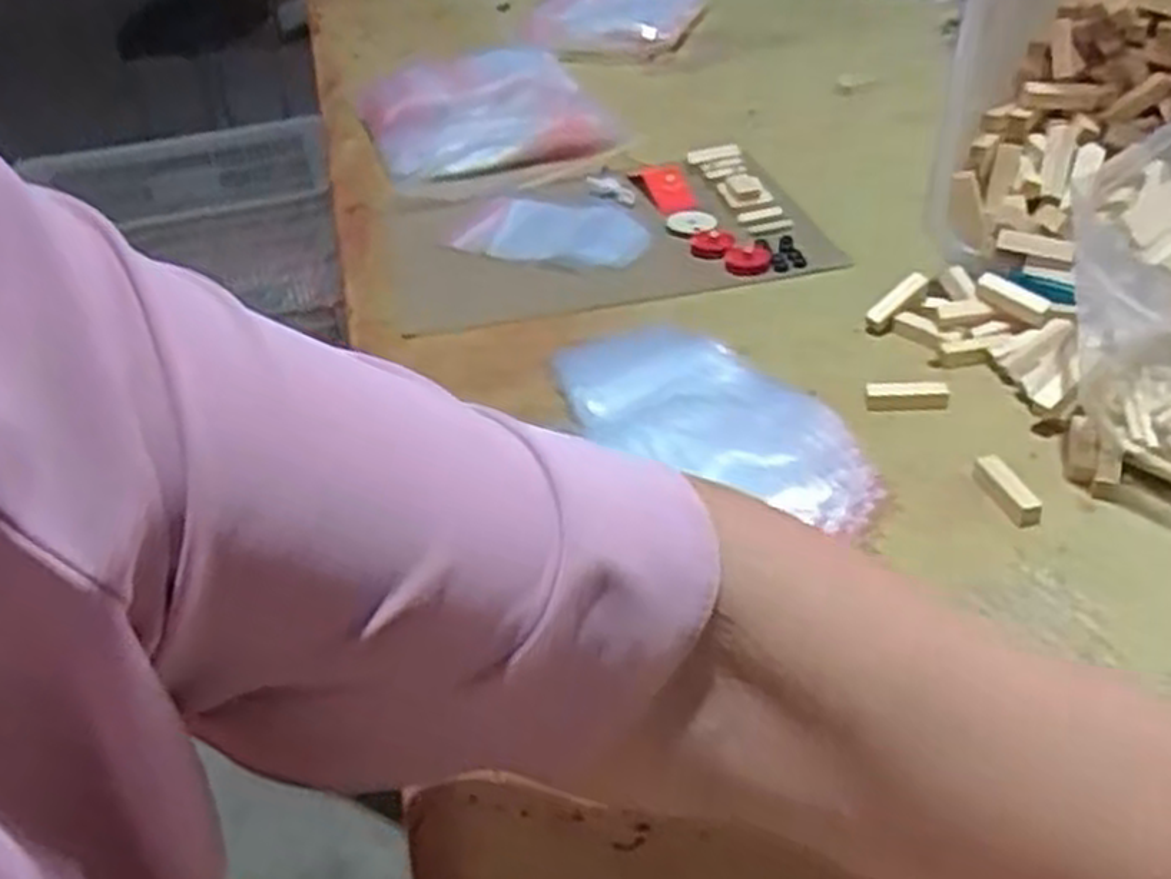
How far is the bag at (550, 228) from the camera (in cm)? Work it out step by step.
Opposite edges: (454, 230), (651, 234)
True size ≈ 13.6 cm
Size in the image = √((651 - 454)² + (234 - 230)²) = 197 px
Focal length ≈ 1110 px
Distance = focal length × true size / size in the image = 1110 × 13.6 / 197 = 76.6 cm
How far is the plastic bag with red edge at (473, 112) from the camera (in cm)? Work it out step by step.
Opposite edges: (375, 150), (606, 110)
True size ≈ 20.1 cm
Size in the image = √((606 - 375)² + (150 - 110)²) = 234 px
Distance = focal length × true size / size in the image = 1110 × 20.1 / 234 = 95.3 cm
